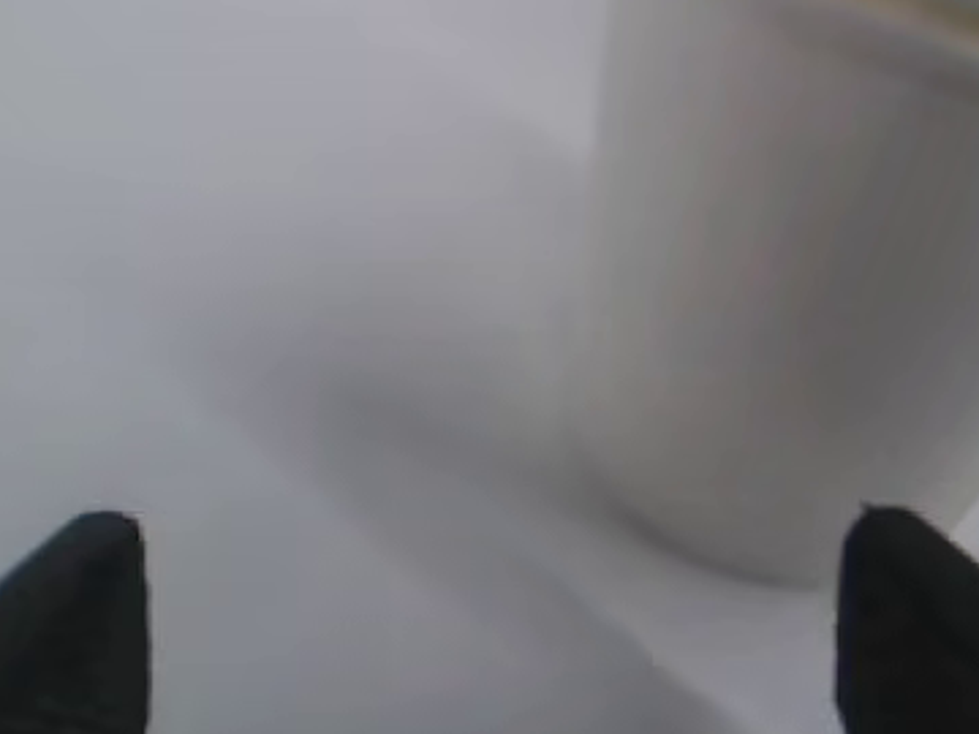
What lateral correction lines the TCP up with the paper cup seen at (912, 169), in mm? 32 right
